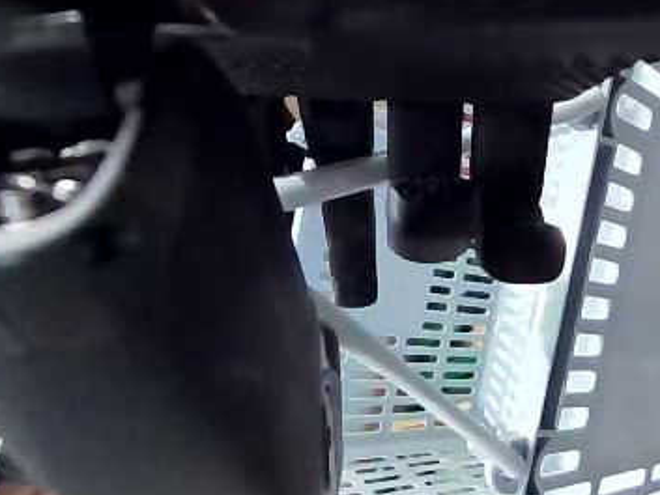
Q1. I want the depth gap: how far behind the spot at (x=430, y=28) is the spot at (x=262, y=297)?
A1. 0.8 inches.

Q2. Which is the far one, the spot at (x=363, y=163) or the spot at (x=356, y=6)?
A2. The spot at (x=363, y=163).

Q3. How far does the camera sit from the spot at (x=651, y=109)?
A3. 6.8 inches.

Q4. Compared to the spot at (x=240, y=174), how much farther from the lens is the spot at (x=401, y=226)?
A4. 1.7 inches.

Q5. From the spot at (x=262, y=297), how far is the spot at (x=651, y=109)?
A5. 6.3 inches.

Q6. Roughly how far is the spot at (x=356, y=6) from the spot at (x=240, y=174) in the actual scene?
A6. 1.0 inches.

